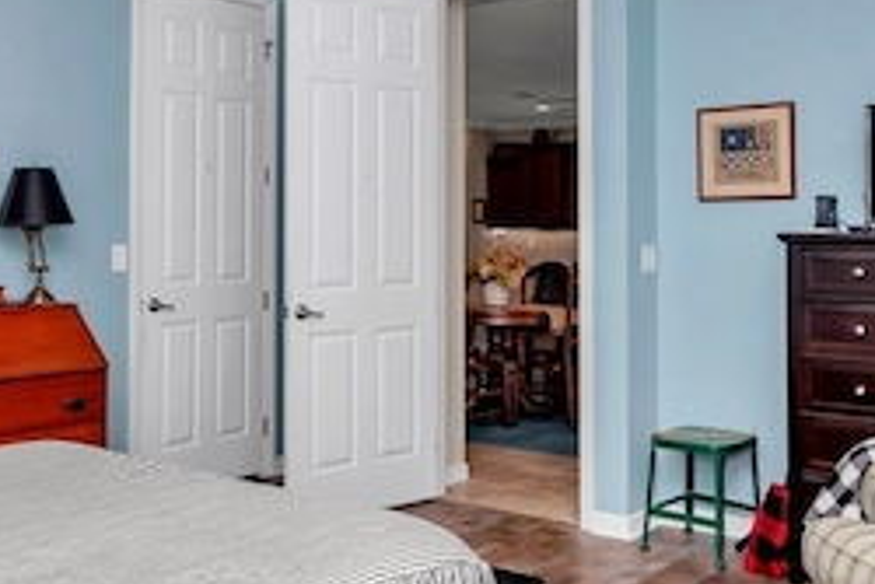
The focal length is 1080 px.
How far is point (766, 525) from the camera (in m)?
3.742
